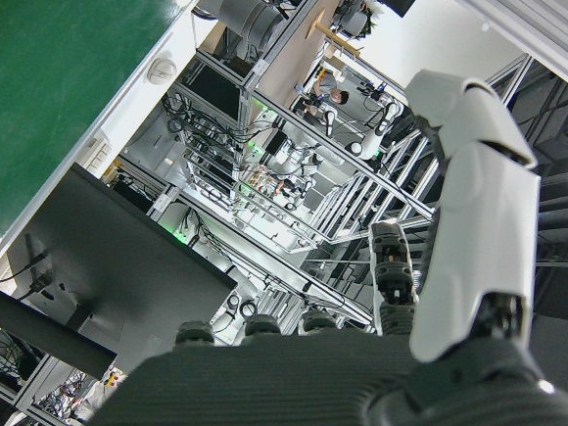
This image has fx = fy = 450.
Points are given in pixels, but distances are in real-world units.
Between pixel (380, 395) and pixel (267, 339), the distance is 2.6 centimeters.
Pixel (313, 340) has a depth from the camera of 9.2 centimeters.
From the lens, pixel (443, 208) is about 8.1 centimeters away.
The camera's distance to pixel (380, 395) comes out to 7.4 centimeters.
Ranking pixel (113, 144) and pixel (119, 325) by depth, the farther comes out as pixel (113, 144).
